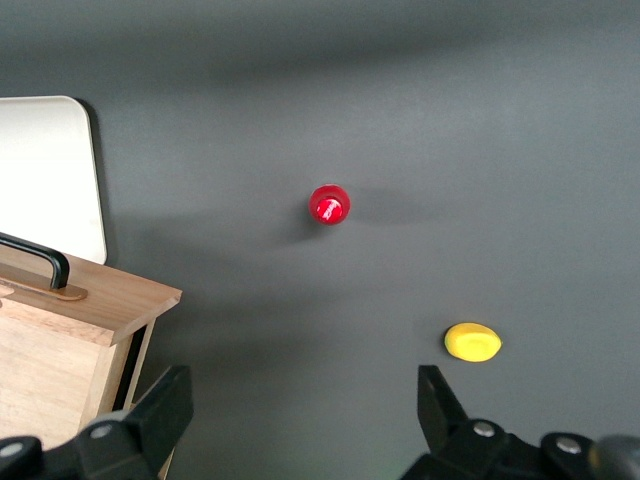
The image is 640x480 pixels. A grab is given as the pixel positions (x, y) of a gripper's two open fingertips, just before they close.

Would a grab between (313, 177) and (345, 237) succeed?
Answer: Yes

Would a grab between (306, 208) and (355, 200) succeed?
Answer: Yes

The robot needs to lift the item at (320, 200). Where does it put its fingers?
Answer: [[306, 216], [350, 195]]

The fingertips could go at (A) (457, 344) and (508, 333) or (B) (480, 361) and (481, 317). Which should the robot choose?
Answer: B

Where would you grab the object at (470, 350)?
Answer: [[448, 356], [492, 325]]

